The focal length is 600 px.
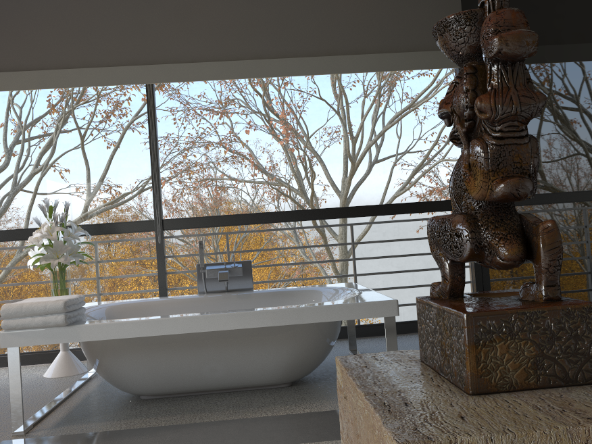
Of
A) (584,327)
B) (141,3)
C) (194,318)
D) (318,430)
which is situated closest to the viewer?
(584,327)

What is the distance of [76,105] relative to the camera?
1818cm

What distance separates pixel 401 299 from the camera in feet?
22.0

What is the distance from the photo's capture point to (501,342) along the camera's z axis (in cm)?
53

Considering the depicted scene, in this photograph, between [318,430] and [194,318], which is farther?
[194,318]

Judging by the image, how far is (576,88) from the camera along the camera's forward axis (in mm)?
3382

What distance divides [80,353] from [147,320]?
216cm

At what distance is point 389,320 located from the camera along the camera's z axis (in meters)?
3.02

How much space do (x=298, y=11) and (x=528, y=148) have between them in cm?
470

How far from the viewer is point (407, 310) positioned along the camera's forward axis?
667 cm

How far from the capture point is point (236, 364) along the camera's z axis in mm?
3253

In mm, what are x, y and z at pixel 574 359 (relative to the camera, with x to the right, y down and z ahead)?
(246, 121, 530)

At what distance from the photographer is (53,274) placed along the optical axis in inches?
169

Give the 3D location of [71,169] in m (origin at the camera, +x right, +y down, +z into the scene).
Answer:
(-2.53, -0.60, 6.78)

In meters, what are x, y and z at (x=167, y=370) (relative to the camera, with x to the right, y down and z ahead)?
(-0.69, 0.80, 3.23)

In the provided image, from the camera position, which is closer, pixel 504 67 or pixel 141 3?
pixel 504 67

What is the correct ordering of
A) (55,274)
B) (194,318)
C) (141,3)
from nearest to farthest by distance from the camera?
(194,318) → (55,274) → (141,3)

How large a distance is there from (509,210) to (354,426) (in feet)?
0.89

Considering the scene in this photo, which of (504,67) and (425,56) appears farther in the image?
(425,56)

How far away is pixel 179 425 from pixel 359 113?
4.91 m

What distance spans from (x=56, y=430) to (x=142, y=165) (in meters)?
4.22

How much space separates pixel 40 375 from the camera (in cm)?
430

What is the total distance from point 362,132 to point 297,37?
511 inches
